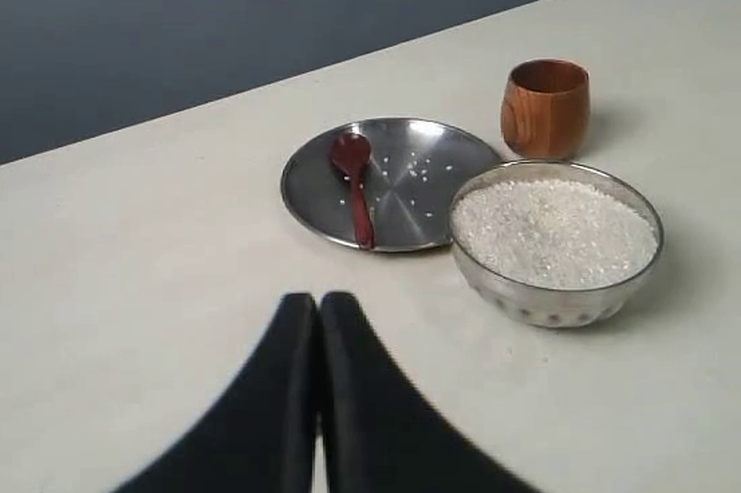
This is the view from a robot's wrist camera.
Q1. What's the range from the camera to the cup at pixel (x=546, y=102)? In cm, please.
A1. The cup at pixel (x=546, y=102) has a depth from the camera of 56.2 cm.

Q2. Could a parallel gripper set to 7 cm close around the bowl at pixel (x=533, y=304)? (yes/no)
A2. no

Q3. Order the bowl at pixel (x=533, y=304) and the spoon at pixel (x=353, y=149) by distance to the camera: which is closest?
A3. Of the bowl at pixel (x=533, y=304) and the spoon at pixel (x=353, y=149), the one in front from the camera's view is the bowl.

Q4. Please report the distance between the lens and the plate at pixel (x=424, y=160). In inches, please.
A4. From where the picture was taken, the plate at pixel (x=424, y=160) is about 24.7 in away.

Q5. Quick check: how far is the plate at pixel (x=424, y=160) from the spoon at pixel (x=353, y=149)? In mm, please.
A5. Measured in 3D, the distance from the plate at pixel (x=424, y=160) to the spoon at pixel (x=353, y=149) is 68 mm.

